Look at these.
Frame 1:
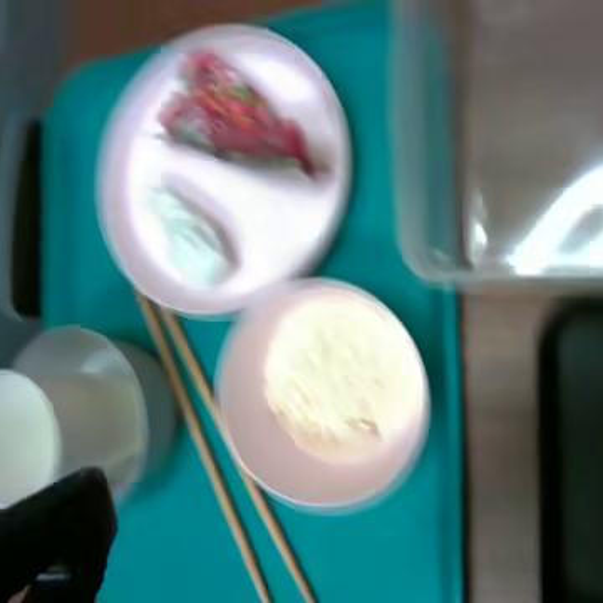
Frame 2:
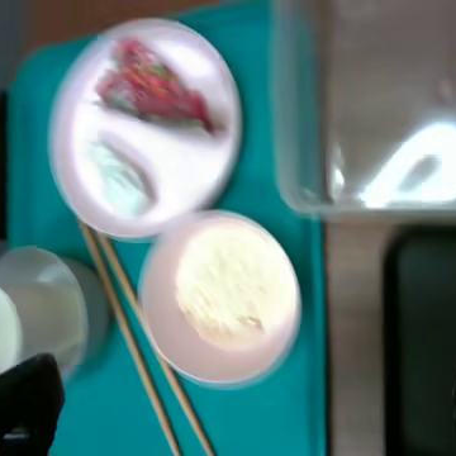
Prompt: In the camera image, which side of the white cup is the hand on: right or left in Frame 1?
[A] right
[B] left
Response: [A]

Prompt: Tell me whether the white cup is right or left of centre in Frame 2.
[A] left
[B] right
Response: [A]

